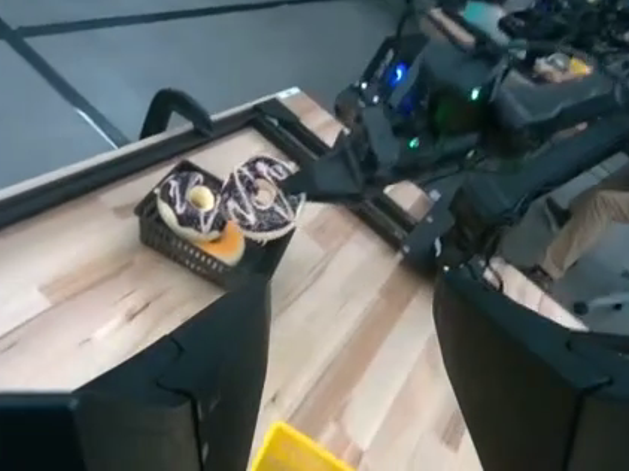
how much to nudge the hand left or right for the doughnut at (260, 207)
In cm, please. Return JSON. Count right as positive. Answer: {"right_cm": -6.6}
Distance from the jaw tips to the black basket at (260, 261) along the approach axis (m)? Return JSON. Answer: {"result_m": 0.386}
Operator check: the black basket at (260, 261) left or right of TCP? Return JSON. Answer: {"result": "left"}
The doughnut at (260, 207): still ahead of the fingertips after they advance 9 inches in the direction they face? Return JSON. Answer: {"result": true}
